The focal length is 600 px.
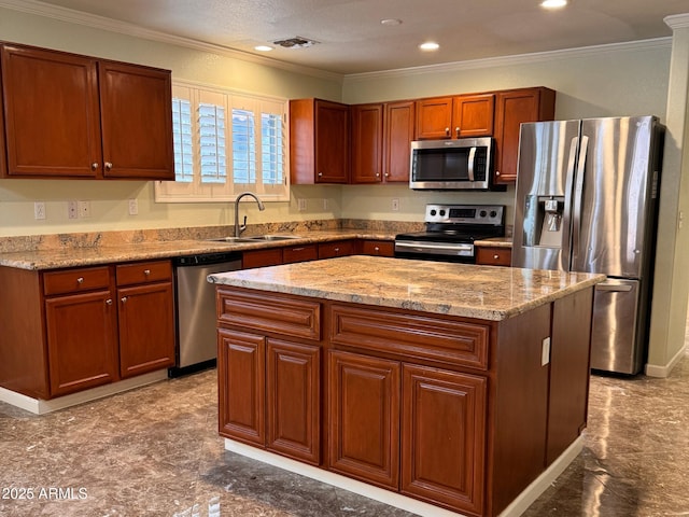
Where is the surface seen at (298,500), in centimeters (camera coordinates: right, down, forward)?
(-19, 101, 249)

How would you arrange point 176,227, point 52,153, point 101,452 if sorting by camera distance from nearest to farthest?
1. point 101,452
2. point 52,153
3. point 176,227

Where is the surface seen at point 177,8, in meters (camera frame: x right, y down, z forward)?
(-1.07, -1.59, 3.79)

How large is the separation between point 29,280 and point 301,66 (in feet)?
10.9

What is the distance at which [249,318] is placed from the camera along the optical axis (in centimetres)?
271

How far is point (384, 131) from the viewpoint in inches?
225

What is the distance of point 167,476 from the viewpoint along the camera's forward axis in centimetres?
271

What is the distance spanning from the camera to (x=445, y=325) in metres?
2.14

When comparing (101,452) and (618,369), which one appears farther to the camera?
(618,369)

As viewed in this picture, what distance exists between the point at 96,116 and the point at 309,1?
60.2 inches

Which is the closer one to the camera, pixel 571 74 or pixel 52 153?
pixel 52 153

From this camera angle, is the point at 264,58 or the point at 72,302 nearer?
the point at 72,302

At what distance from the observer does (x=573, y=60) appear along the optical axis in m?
4.93

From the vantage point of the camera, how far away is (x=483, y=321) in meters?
2.05

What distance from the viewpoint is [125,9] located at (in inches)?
151

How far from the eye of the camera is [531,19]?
13.1 feet

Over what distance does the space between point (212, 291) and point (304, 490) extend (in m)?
2.00

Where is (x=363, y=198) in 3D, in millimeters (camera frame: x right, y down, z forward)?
(200, -634, 6312)

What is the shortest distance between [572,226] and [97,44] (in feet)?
11.7

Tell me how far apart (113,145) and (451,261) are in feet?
8.92

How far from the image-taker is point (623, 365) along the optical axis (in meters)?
4.16

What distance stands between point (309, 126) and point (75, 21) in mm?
2197

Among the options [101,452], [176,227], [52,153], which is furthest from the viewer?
[176,227]
